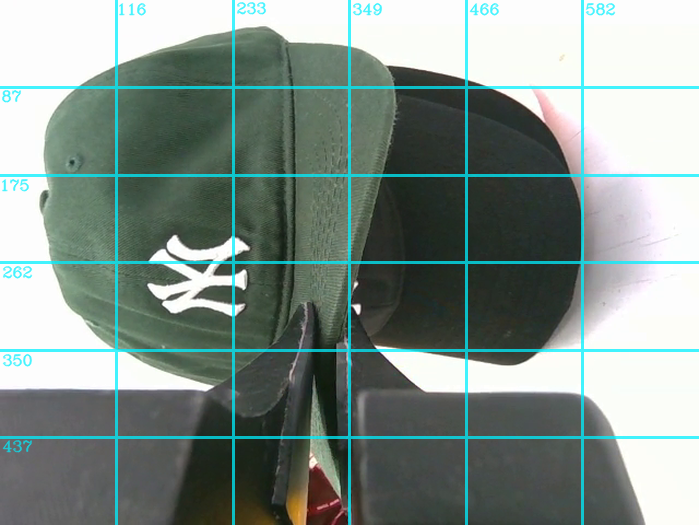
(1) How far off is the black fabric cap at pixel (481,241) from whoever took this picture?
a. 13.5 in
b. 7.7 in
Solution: b
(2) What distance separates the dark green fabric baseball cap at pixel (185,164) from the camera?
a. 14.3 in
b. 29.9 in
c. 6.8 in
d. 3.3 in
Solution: c
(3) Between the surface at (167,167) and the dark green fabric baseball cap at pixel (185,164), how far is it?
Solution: 0.3 in.
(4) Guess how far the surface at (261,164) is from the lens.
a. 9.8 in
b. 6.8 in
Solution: b
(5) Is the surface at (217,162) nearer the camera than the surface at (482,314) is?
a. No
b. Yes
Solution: b
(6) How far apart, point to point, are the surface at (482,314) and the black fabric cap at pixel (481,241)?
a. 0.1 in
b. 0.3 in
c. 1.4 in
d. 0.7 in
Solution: c
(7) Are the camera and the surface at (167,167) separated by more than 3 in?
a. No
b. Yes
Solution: b
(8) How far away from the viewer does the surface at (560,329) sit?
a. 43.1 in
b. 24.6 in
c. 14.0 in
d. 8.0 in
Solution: d
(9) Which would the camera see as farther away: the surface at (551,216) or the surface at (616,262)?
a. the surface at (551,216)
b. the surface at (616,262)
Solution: a
